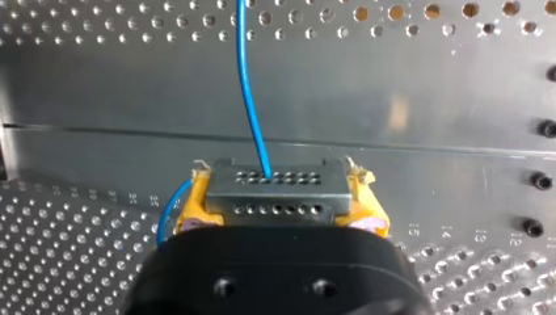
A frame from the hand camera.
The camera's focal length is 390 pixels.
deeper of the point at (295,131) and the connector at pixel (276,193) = The point at (295,131).
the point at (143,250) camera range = 336 mm.
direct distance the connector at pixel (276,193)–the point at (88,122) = 256 mm.
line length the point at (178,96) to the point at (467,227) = 216 mm.
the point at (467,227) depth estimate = 252 mm.
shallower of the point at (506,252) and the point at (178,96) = The point at (506,252).
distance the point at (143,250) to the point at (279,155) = 153 mm.
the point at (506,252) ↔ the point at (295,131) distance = 155 mm.
